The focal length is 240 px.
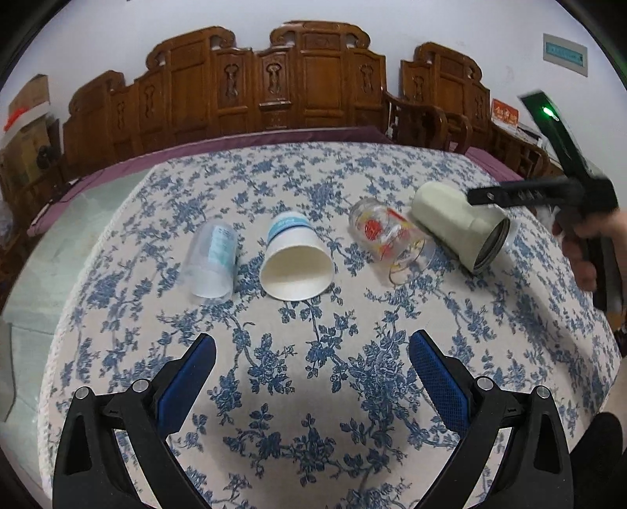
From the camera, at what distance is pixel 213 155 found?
55.0 cm

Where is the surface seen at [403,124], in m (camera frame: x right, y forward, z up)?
(0.405, 0.892, 0.637)

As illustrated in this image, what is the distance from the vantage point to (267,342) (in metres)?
0.215

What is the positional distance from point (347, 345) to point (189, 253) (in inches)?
7.14

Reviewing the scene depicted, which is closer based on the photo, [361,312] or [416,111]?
[361,312]

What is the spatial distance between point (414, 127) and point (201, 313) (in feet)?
3.300

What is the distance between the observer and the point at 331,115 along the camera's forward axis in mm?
1078

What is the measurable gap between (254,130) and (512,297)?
125.2cm

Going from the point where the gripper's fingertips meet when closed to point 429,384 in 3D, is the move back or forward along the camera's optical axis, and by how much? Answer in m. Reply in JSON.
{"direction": "back", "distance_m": 0.043}

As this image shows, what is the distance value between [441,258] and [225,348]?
0.943ft

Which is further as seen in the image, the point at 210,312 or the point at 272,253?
the point at 210,312

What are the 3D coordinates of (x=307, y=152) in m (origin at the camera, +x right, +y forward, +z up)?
(-0.013, 0.538, 0.274)

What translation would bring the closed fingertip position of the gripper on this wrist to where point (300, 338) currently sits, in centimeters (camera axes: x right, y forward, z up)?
(-1.1, 8.8, -3.3)

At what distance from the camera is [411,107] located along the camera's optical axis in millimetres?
787

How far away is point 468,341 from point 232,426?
24.2cm

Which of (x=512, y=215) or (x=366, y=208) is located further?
(x=512, y=215)

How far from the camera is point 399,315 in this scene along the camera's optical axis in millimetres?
236

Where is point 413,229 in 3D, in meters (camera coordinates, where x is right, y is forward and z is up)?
(0.106, 0.238, 0.039)

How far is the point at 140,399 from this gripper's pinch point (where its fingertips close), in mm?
95

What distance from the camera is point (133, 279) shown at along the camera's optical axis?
10.18 inches

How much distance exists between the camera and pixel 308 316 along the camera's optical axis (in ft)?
0.772

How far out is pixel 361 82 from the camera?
0.984 meters

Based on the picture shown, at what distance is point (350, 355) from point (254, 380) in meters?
0.088

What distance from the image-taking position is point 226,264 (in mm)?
228

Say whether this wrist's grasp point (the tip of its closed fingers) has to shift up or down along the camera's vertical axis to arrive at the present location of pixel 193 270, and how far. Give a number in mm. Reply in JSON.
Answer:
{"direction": "up", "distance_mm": 31}

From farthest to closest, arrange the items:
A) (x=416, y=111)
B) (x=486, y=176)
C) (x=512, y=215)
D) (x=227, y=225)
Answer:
(x=416, y=111) → (x=486, y=176) → (x=512, y=215) → (x=227, y=225)

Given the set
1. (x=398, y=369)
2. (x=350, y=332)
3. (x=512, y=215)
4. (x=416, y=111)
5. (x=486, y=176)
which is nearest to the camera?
(x=398, y=369)
